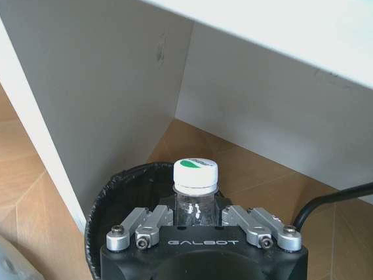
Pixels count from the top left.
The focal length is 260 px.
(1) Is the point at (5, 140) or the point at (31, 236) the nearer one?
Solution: The point at (31, 236) sits closer.
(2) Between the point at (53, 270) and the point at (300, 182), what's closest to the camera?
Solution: The point at (53, 270), I think.
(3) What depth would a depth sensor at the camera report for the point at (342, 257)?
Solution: That's 699 millimetres.
